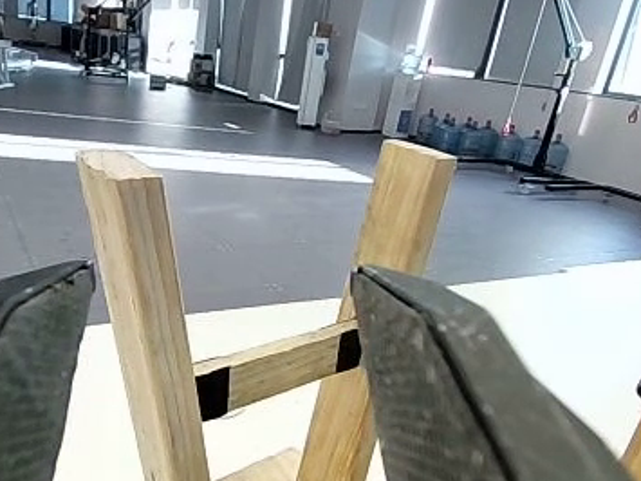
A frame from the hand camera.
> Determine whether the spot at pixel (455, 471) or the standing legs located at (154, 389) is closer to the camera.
The spot at pixel (455, 471)
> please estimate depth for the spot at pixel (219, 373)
238 millimetres
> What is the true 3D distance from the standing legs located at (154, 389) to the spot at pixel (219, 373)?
39 millimetres
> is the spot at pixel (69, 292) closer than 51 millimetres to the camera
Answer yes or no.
No
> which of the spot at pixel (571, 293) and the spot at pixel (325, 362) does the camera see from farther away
The spot at pixel (571, 293)
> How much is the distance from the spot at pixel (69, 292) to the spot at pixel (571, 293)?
840 millimetres
